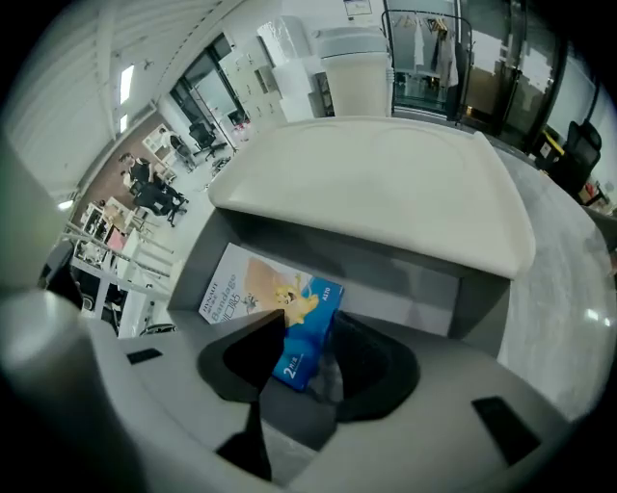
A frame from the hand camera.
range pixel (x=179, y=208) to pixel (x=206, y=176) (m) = 0.92
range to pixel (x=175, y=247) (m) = 1.95
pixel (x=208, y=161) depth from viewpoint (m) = 3.21
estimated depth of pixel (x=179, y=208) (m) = 2.39
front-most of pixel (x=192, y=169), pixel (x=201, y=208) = pixel (x=201, y=208)
